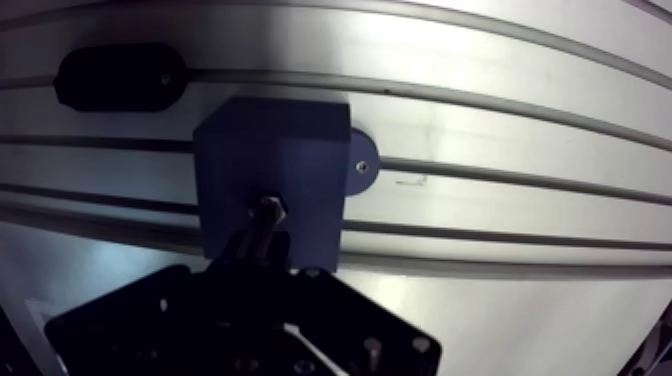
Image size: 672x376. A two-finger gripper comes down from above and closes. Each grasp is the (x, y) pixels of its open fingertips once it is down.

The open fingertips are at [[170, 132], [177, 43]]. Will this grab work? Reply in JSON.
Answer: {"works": false, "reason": "slips"}

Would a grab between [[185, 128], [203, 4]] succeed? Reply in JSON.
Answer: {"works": false, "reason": "slips"}

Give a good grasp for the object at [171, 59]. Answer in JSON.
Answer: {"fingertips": [[115, 119], [123, 34]]}

